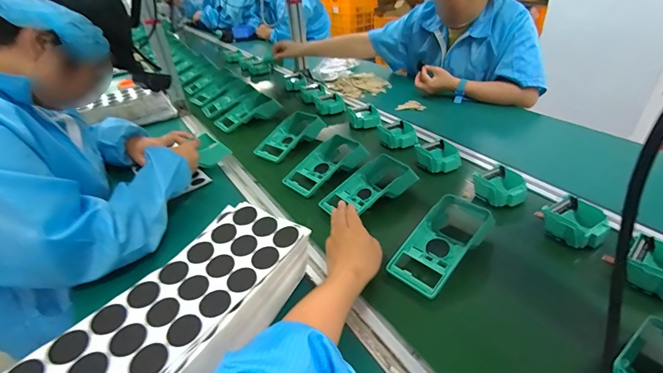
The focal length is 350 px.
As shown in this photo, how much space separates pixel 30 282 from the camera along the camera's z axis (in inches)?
19.24

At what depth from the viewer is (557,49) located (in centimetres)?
131.3

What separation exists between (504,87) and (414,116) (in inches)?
10.17

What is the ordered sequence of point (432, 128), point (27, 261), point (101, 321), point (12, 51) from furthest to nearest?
point (432, 128) → point (12, 51) → point (27, 261) → point (101, 321)

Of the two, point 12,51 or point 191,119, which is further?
point 191,119

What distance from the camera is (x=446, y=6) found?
94.8 cm

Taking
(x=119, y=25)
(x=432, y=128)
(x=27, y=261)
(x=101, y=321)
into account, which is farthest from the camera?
(x=432, y=128)

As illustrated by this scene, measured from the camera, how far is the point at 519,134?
3.056 feet

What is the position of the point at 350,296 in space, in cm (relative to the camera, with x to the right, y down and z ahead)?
(2.4, 13.9, 43.9)

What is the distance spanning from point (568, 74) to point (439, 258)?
3.994ft

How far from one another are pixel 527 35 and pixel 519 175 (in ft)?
1.630

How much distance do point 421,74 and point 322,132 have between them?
1.206ft

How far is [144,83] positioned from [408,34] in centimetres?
84.3

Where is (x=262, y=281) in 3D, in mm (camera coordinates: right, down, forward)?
(-77, 107, 391)

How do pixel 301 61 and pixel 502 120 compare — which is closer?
pixel 502 120

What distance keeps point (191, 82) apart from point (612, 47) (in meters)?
1.541

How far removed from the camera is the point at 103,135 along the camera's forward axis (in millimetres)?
780

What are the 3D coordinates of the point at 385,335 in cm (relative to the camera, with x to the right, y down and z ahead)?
(6.8, 18.6, 43.4)

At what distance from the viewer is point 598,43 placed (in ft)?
4.071

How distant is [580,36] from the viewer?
1.263 metres

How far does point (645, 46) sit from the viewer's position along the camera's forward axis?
118.9cm

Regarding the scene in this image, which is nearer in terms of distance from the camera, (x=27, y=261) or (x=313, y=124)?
(x=27, y=261)

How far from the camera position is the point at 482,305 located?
18.48 inches
